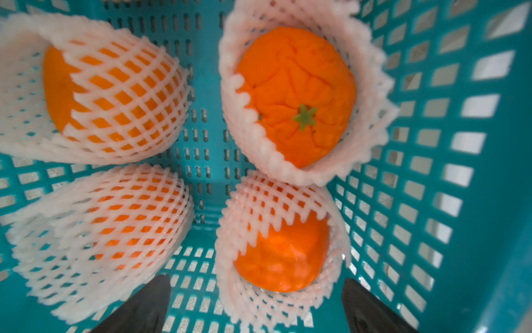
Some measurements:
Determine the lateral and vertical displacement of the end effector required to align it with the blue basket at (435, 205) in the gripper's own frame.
Right by 7.0 cm, up by 4.5 cm
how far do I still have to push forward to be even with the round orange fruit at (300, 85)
Approximately 2.6 cm
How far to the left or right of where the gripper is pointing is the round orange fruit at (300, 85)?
Right by 1.8 cm
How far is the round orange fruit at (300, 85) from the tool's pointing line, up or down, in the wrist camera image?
Up by 8.4 cm
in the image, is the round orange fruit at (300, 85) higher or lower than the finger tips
Higher
